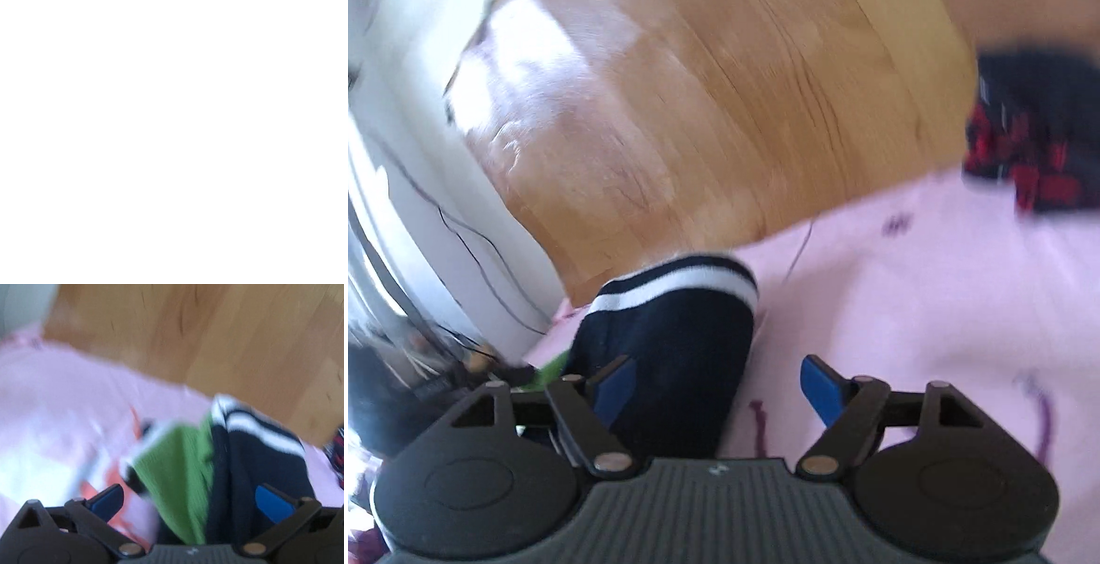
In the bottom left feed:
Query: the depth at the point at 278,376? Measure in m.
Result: ~0.398 m.
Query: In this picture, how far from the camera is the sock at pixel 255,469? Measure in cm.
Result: ~17.3 cm.
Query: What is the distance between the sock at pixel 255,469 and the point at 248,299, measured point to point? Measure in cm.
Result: ~30.6 cm.
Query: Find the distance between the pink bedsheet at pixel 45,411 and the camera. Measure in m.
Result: ~0.236 m.
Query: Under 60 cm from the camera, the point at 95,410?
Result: Yes.
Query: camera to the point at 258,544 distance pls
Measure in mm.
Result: ~56 mm.
